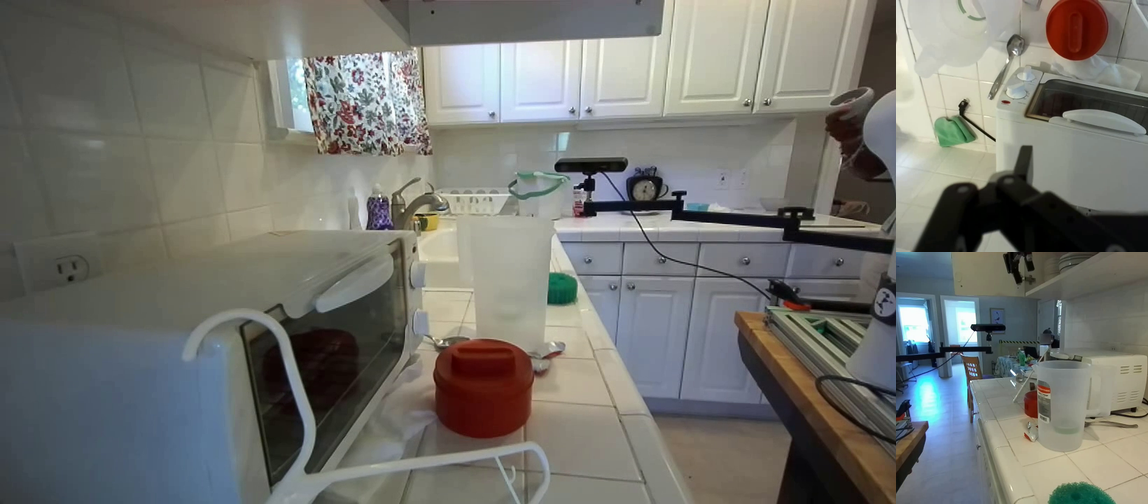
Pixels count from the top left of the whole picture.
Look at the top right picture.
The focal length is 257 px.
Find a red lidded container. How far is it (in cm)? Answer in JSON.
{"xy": [1057, 35], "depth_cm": 50.2}
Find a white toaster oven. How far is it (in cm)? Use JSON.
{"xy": [1082, 154], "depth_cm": 48.9}
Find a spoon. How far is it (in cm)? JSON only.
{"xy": [1002, 75], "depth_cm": 64.4}
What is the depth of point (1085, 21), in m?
0.476
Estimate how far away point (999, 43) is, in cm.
60.0
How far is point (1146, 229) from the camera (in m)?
0.088
